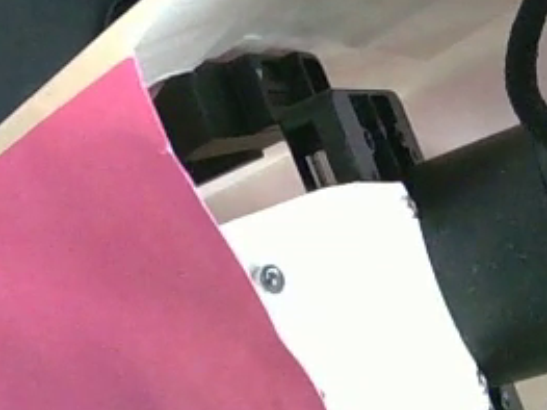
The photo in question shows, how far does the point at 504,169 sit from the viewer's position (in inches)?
7.03

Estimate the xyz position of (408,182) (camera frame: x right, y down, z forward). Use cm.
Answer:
(3.1, -0.5, 19.2)

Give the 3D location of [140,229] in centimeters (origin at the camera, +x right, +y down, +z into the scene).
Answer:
(-2.0, 0.4, 11.9)

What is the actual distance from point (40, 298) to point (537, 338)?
4.11 inches

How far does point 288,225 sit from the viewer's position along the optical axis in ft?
0.464

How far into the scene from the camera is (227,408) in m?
0.118

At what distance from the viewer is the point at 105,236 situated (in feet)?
0.401

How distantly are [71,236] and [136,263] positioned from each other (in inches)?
0.48

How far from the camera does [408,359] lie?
155 millimetres

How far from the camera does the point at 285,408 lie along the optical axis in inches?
4.48

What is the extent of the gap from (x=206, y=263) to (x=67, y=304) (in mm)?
28

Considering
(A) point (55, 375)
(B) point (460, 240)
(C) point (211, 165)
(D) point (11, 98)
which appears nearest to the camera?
(A) point (55, 375)

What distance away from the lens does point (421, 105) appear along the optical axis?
27.2cm

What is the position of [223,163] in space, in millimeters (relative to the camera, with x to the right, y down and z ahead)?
(-13, -11, 204)

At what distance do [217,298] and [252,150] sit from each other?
0.311 ft

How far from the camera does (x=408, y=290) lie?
164 millimetres

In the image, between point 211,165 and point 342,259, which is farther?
point 211,165

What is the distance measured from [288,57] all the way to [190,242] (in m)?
0.111

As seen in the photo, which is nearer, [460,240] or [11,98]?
[460,240]

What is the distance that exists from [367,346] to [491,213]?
1.90 inches

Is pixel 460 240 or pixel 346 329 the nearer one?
pixel 346 329

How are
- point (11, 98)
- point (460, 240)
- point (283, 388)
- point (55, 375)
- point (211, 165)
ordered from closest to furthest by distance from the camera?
point (283, 388), point (55, 375), point (460, 240), point (211, 165), point (11, 98)

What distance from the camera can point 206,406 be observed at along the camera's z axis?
12.0cm
